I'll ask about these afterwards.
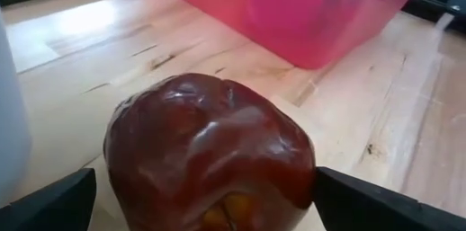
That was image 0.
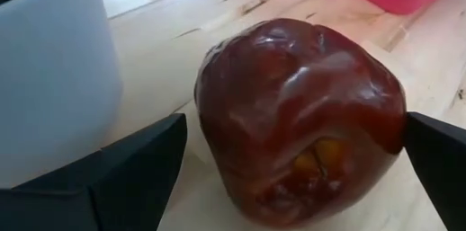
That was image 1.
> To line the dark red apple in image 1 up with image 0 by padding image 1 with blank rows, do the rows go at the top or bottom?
Top.
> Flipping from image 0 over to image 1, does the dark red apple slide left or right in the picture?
Right.
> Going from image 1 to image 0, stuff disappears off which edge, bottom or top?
Bottom.
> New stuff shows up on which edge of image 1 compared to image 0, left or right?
Left.
